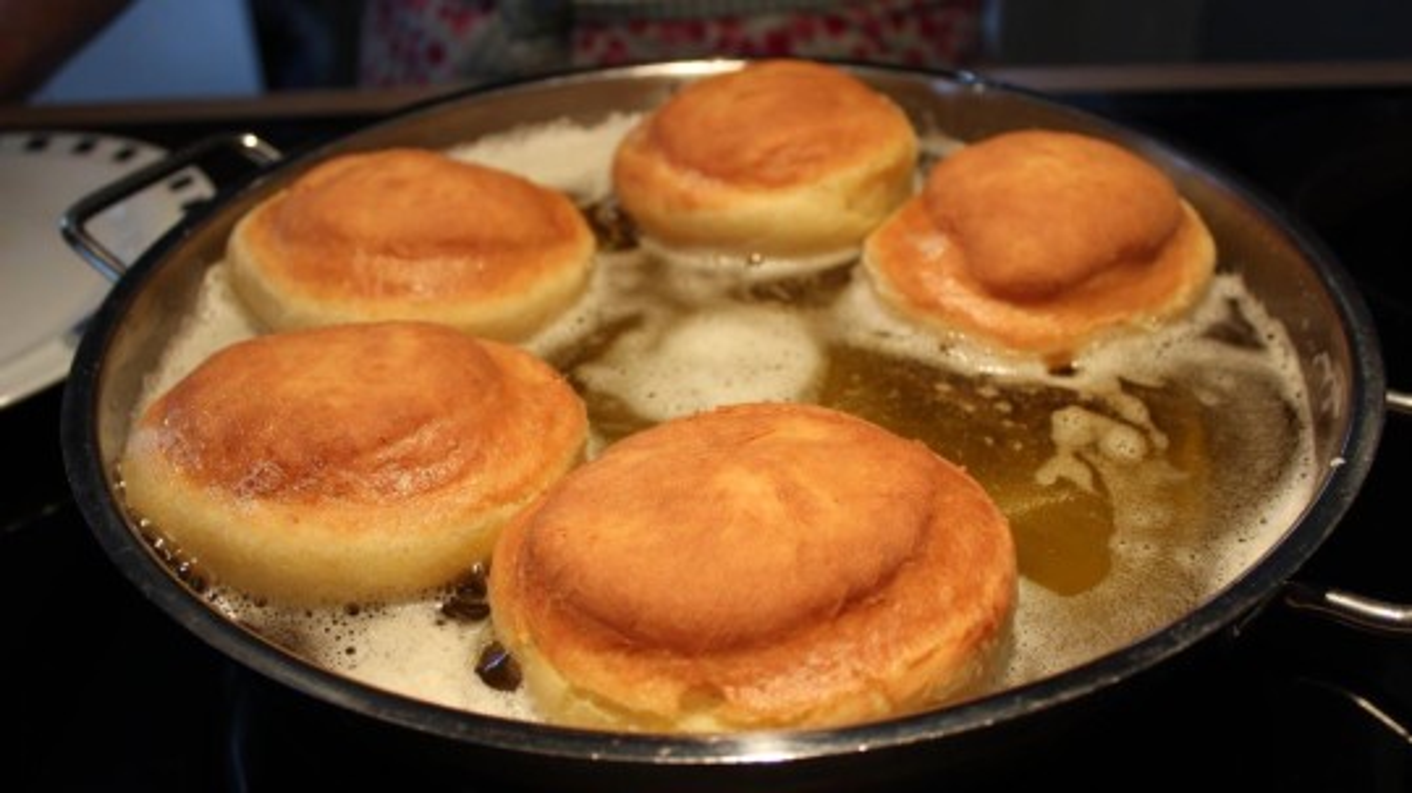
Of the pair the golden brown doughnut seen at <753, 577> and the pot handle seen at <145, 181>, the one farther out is the pot handle.
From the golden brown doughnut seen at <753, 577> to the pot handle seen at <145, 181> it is 9.0 inches.
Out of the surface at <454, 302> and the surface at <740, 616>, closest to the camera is the surface at <740, 616>.
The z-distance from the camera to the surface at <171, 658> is 19.8 inches.
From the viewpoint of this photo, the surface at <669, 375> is 20.9 inches away.
